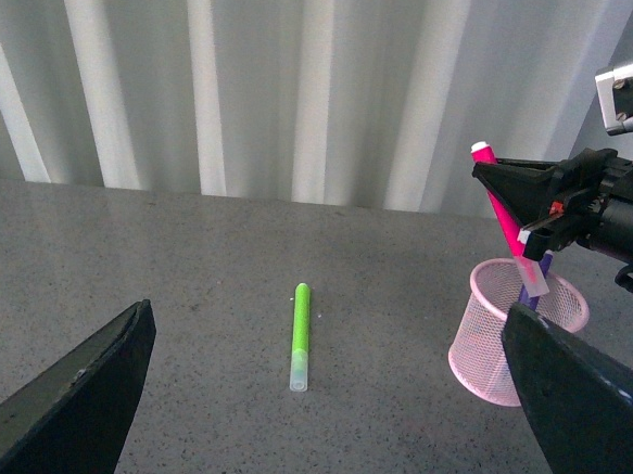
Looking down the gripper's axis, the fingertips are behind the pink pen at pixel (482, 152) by 22 cm.
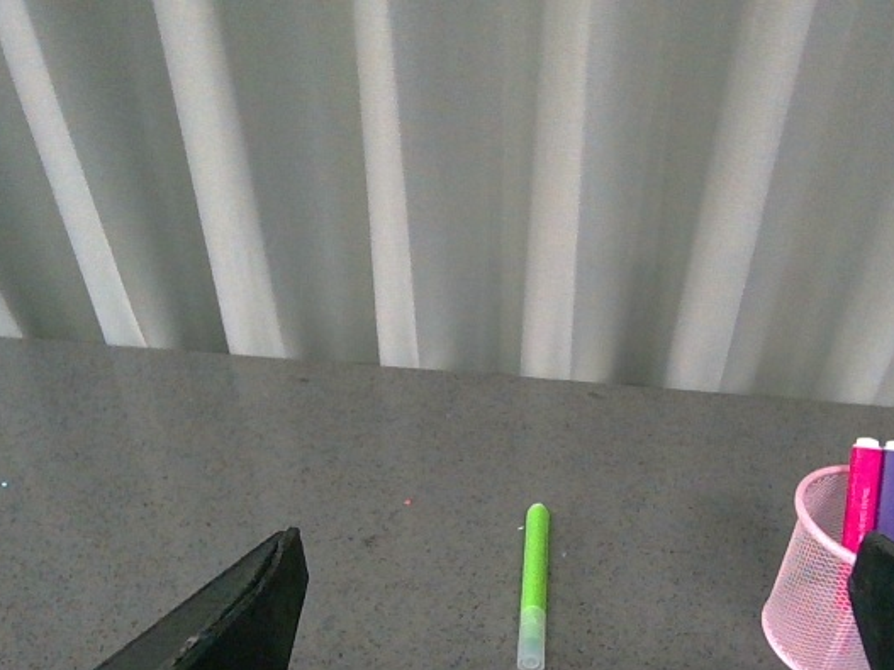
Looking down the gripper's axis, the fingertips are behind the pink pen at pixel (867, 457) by 21 cm.
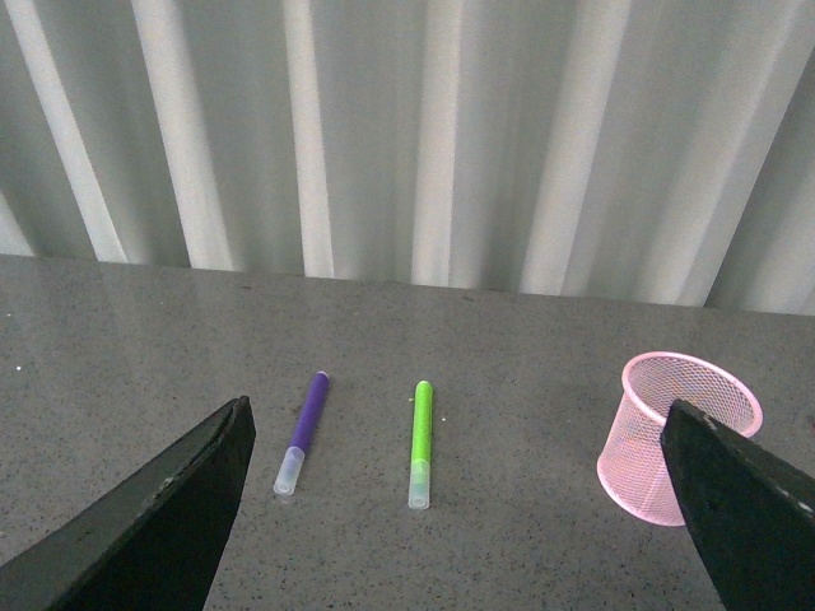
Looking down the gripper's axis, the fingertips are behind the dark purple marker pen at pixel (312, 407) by 27 cm.
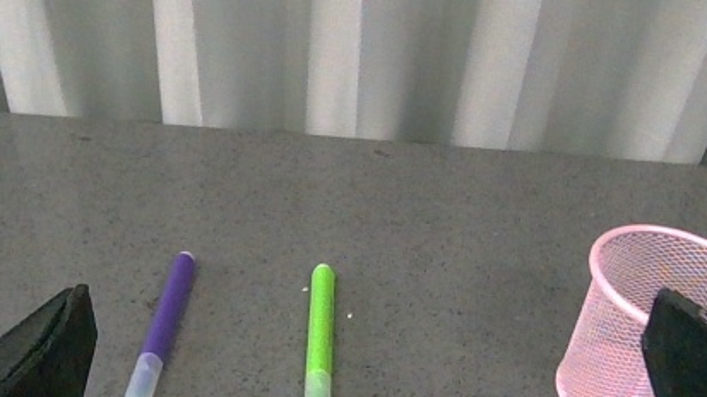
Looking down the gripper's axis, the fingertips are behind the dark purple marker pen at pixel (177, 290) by 28 cm.
